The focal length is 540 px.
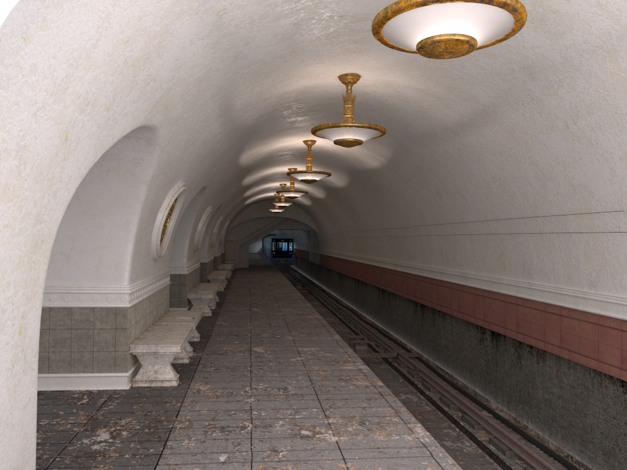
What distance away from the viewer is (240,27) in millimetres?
4587

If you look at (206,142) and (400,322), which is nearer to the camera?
(206,142)

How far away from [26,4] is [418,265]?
1184cm

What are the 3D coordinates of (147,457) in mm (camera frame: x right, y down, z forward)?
(-1365, 1827, 4458)

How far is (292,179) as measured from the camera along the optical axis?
16867 millimetres

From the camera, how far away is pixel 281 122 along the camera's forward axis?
9662 millimetres

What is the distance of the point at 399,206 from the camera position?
539 inches

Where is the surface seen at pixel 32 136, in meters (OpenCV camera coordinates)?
(-1.52, -0.54, 2.94)

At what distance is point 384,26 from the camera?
361cm

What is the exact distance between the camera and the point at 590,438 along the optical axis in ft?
22.2

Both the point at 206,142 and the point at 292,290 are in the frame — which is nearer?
the point at 206,142

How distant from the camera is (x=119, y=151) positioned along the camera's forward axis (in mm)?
5747

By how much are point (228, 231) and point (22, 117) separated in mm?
28337

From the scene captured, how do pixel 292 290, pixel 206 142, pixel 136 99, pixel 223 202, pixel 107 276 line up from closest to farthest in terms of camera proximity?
pixel 136 99 → pixel 107 276 → pixel 206 142 → pixel 223 202 → pixel 292 290

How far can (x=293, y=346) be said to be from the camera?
9194mm

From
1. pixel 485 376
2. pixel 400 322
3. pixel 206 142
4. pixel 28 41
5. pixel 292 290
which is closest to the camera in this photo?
pixel 28 41

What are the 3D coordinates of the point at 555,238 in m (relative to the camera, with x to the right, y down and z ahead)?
(3.25, 0.05, 7.28)

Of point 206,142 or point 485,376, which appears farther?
point 485,376

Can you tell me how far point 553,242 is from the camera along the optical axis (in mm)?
7336

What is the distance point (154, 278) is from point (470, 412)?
17.6 ft

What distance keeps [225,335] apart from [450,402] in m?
4.19

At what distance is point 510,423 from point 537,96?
501 centimetres

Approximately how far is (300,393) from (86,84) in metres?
4.33
